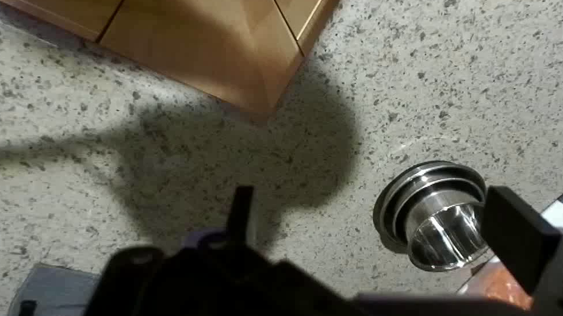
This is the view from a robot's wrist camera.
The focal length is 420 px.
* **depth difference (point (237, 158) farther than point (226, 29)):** 8.2 cm
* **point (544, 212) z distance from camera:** 58.5 cm
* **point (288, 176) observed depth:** 48.3 cm
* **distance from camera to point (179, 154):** 44.4 cm
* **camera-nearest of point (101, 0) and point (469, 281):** point (101, 0)
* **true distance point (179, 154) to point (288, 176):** 12.4 cm
